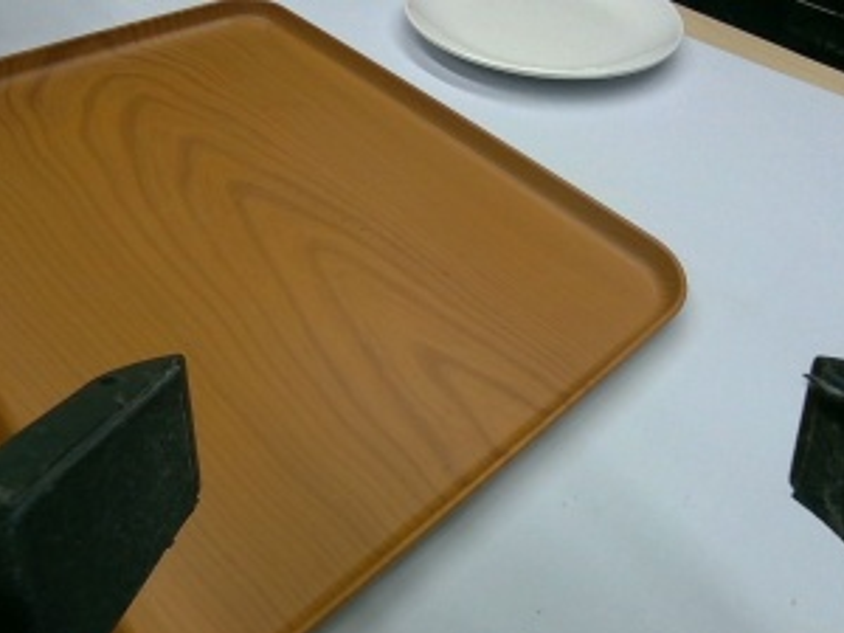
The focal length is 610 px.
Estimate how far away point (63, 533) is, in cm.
6.1
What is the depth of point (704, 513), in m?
0.215
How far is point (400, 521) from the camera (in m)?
0.205
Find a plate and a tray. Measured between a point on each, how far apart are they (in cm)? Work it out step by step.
Plate: pixel (541, 37), depth ≈ 44.7 cm
Tray: pixel (167, 187), depth ≈ 30.9 cm
Difference across the image ≈ 25.7 cm
Depth difference = 44.7 - 30.9 = 13.8 cm
Distance = √(difference across the image² + depth difference²) = √(25.7² + 13.8²) = 29.2 cm
